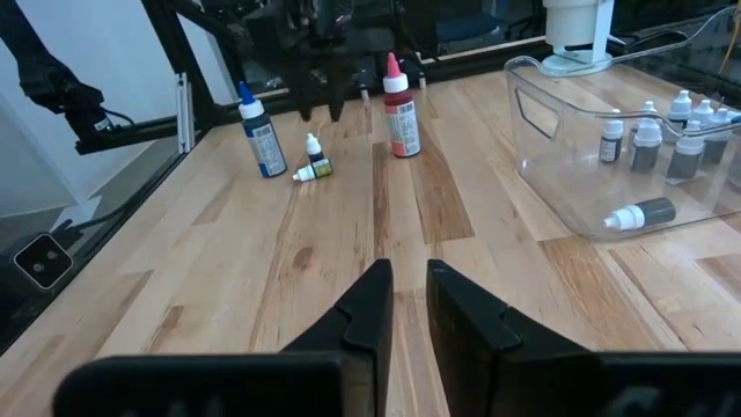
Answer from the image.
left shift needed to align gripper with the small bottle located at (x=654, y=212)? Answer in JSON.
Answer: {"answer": false}
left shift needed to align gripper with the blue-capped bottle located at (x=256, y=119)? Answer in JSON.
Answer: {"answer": true}
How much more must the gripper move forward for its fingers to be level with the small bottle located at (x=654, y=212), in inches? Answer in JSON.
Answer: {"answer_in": 6.4}
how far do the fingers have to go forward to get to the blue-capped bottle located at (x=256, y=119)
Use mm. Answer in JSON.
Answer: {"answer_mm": 368}
